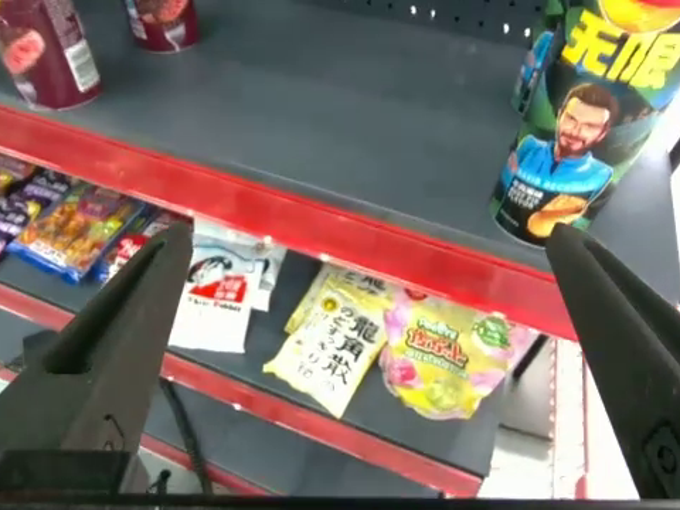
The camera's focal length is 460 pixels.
est. distance the green chip can at (581, 121) to the spot at (626, 51)	1.4 in
viewer distance to the green chip can at (581, 121)	9.0 in
closer to viewer the spot at (242, 452) vs the spot at (150, 149)	the spot at (150, 149)
est. distance the spot at (242, 452) to the spot at (649, 316)	40.7 in
which farther the spot at (658, 313) or the spot at (135, 218)	the spot at (135, 218)
